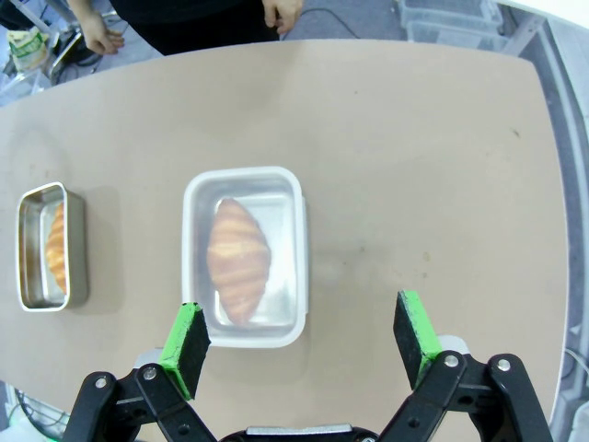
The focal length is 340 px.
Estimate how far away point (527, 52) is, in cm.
129.2
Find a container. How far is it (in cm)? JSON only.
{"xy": [269, 192], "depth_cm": 40.2}
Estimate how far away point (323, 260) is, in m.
0.393
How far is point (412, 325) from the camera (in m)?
0.108
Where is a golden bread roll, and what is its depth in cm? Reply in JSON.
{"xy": [237, 252], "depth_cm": 35.7}
